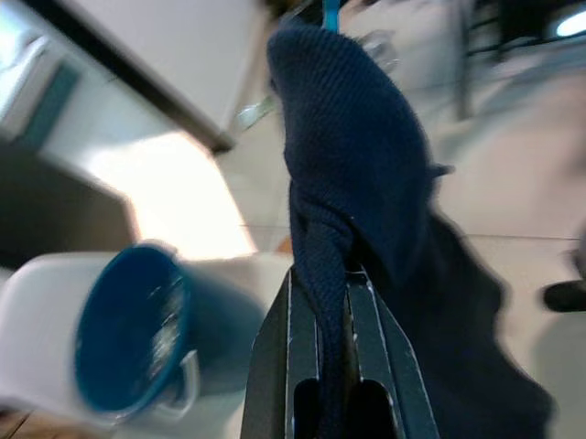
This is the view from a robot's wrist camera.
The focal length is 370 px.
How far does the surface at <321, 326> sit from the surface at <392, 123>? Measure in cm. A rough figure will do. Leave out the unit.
5
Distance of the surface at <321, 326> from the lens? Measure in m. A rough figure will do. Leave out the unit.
0.07
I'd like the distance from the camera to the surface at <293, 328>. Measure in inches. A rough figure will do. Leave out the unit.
3
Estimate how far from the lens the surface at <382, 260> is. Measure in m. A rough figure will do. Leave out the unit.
0.10
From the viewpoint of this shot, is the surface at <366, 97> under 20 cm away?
yes
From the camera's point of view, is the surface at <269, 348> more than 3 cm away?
yes
